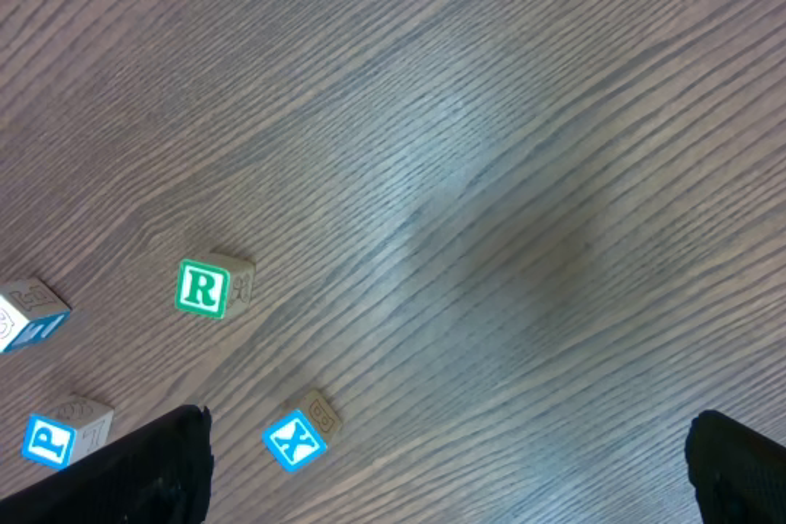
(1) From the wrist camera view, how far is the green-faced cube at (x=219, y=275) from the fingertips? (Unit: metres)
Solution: 0.222 meters.
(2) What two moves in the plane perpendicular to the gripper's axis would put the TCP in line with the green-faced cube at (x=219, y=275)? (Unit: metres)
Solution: Left 0.139 meters, down 0.048 meters.
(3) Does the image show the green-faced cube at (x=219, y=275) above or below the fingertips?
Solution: Above.
